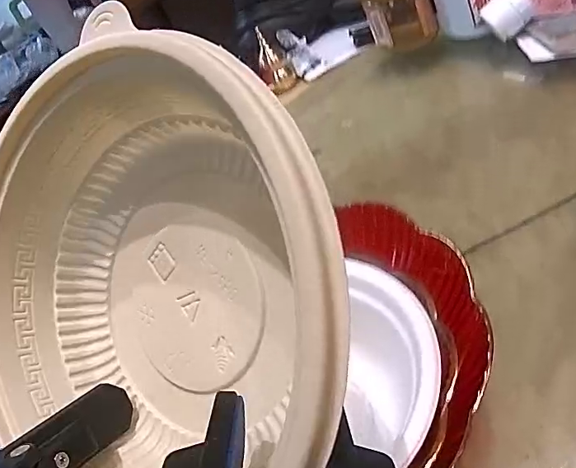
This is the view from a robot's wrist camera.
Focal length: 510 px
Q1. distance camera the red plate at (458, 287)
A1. 19.8 centimetres

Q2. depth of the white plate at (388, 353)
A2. 19.5 centimetres

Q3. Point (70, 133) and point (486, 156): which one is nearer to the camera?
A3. Point (70, 133)

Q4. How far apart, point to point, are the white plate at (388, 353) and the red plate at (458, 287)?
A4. 3.9 centimetres

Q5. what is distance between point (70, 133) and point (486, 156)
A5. 31.8 centimetres

